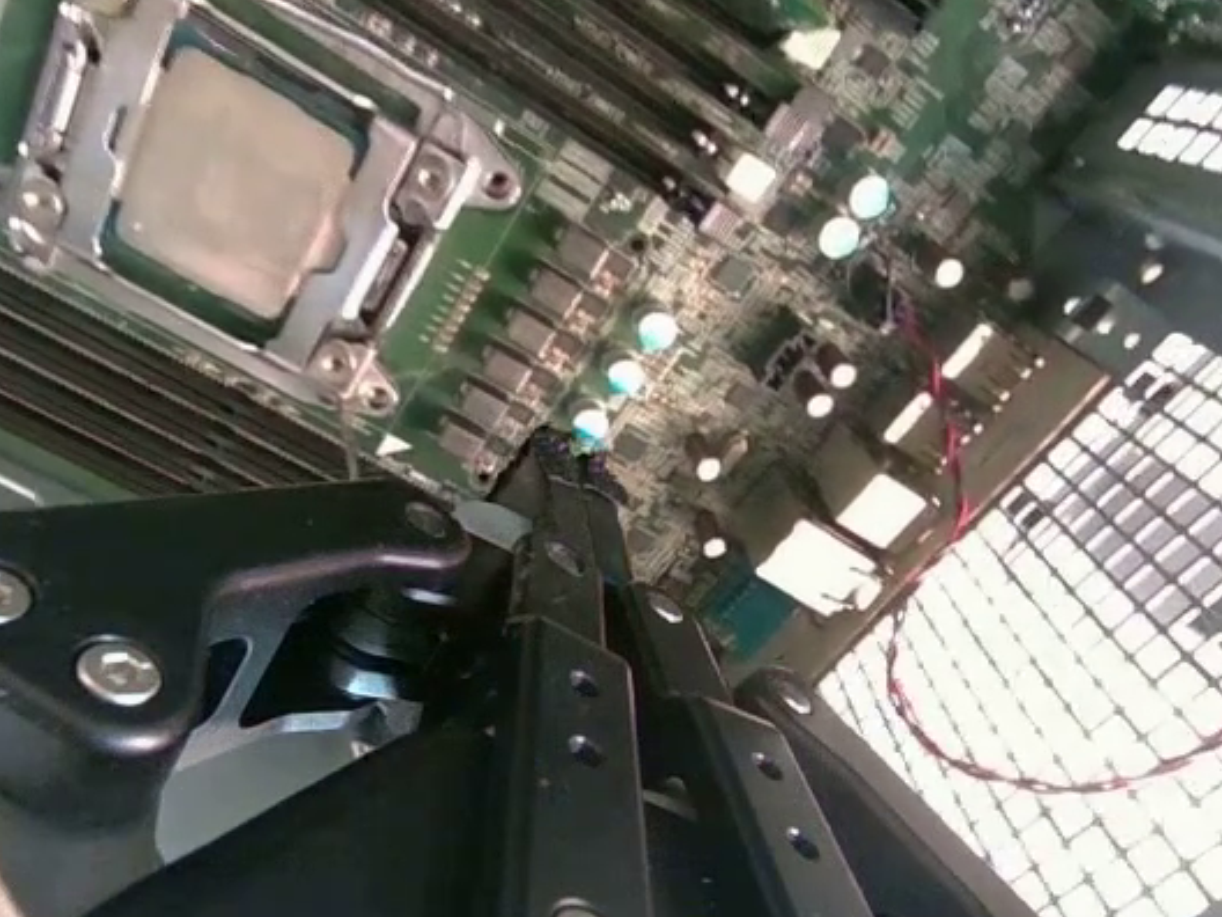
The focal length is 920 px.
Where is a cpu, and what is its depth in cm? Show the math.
Pixel: (232, 181)
Opposite edges: (139, 136), (333, 240)
Size in the image = sqrt((333 - 139)^2 + (240 - 136)^2) = 220 px
Actual size ≈ 4.3 cm
Distance = focal length * actual size / size in the image = 920 * 4.3 / 220 = 18.0 cm
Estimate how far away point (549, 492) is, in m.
0.140
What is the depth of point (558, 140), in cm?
18.7
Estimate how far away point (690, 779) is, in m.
0.093
